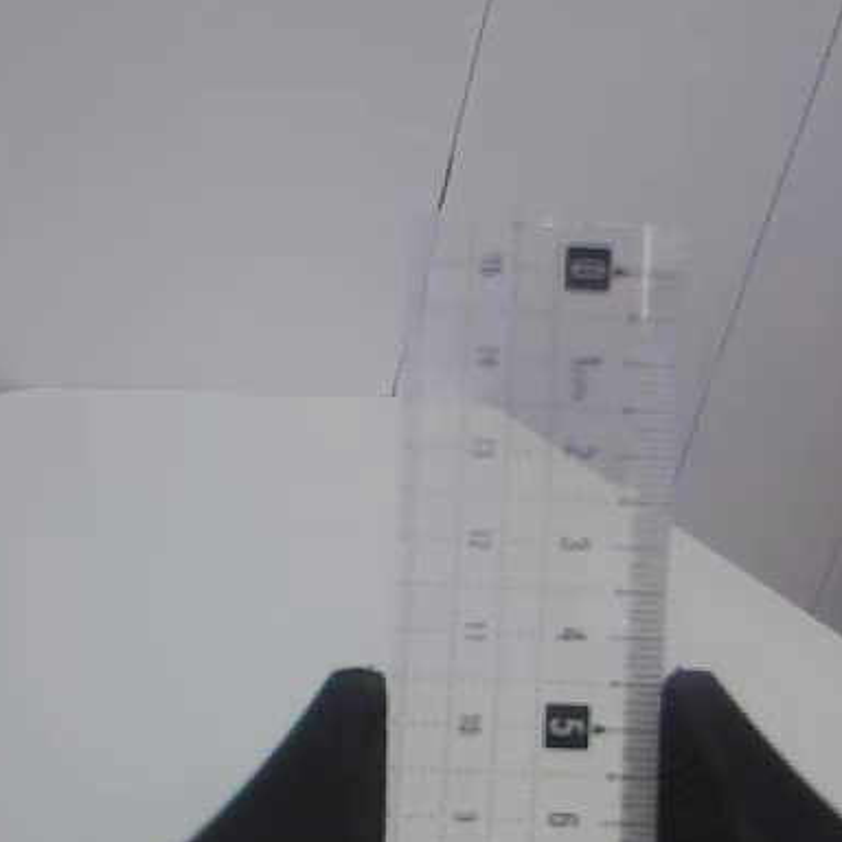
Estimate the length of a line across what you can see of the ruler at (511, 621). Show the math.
Actual size ≈ 2.8 cm
Opposite edges: (400, 616), (661, 628)
Size in the image = √((661 − 400)² + (628 − 616)²) = 261 px
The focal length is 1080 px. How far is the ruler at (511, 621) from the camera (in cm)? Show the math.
Depth = focal length × actual size ÷ size in the image = 1080 × 2.8 ÷ 261 = 11.6 cm
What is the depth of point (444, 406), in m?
0.12
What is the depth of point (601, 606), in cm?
11.6
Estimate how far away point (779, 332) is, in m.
1.20
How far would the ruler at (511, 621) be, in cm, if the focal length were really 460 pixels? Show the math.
Depth = focal length × actual size ÷ size in the image = 460 × 2.8 ÷ 261 = 4.9 cm
